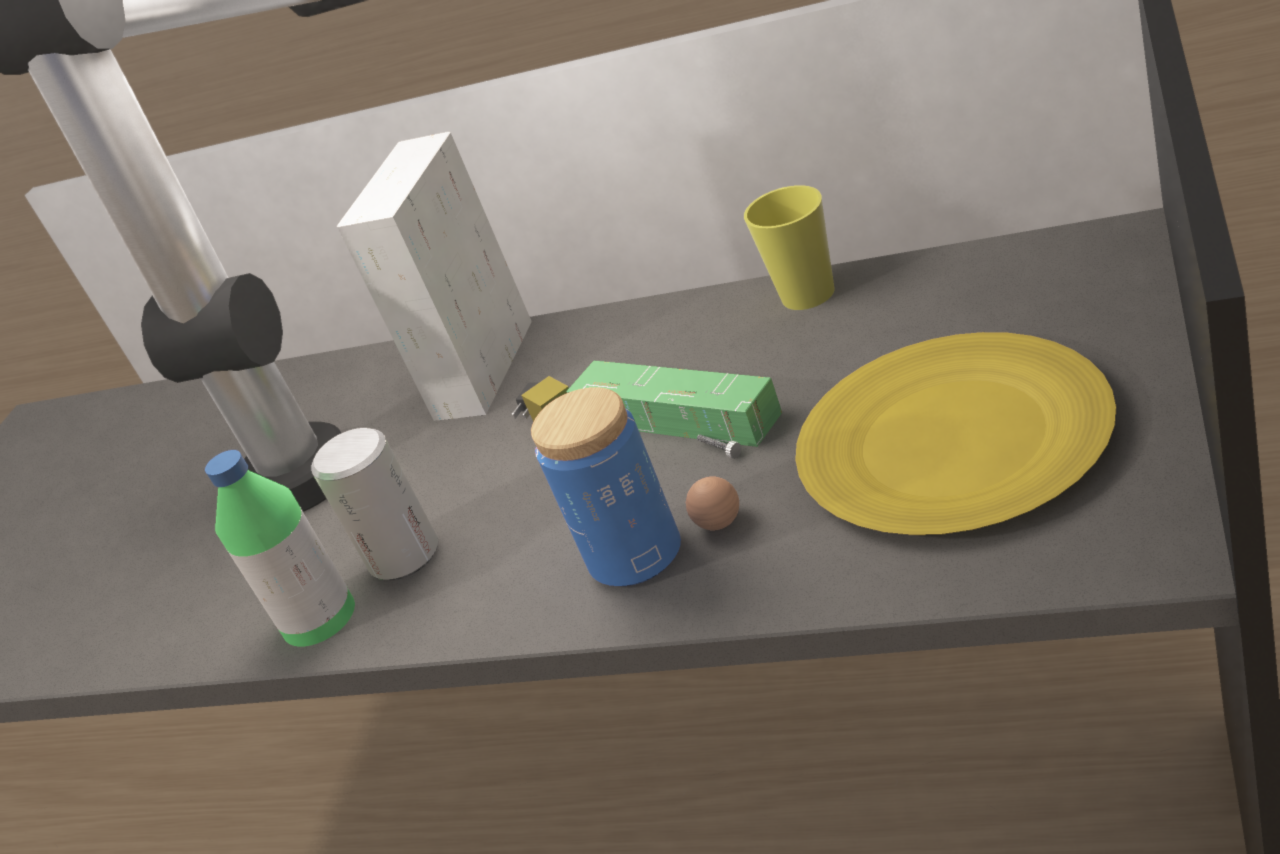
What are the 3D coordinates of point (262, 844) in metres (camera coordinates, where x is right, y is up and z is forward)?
(-0.542, -0.600, 2.056)

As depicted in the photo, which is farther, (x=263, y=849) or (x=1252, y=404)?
(x=263, y=849)

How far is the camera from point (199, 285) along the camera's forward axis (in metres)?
1.249

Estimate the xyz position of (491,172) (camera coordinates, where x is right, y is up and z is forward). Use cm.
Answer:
(-17.4, 29.9, 168.2)

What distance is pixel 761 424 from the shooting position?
47.98 inches

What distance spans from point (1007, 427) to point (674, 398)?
0.285 metres

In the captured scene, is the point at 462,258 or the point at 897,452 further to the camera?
the point at 462,258

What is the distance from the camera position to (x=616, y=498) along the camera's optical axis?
107.2cm

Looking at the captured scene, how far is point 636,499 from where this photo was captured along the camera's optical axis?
108.1 centimetres

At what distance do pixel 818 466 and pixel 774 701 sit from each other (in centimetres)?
88.5

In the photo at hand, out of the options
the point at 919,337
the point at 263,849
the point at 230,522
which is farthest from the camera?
the point at 263,849

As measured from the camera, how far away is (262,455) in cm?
134.5

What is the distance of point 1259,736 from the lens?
3.260 ft

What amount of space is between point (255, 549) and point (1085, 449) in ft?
2.117

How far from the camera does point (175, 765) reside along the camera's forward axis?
2253mm

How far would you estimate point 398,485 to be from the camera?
119.3cm

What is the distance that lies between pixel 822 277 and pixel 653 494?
356 millimetres
